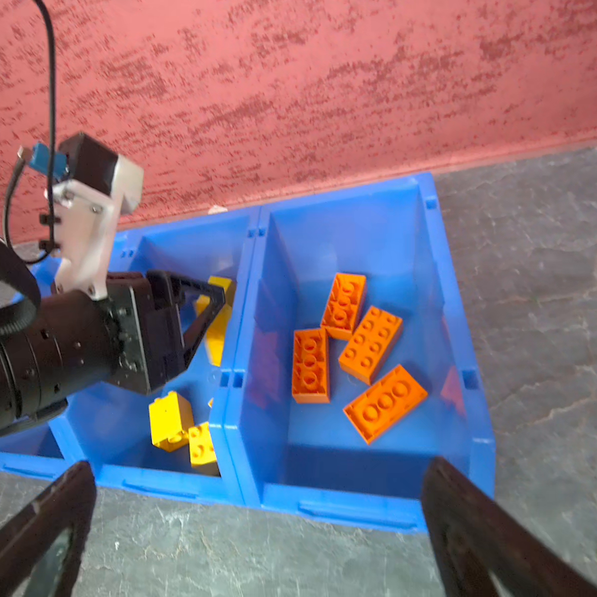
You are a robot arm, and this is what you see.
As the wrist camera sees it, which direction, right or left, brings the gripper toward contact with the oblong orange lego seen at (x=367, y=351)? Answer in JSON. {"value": "right"}
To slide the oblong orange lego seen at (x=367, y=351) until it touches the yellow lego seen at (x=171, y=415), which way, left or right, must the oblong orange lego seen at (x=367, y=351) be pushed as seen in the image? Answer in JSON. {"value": "left"}
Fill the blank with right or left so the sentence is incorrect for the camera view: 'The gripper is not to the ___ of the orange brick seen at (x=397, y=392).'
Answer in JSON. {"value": "left"}
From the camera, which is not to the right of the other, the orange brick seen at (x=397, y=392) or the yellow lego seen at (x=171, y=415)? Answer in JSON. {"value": "the yellow lego"}
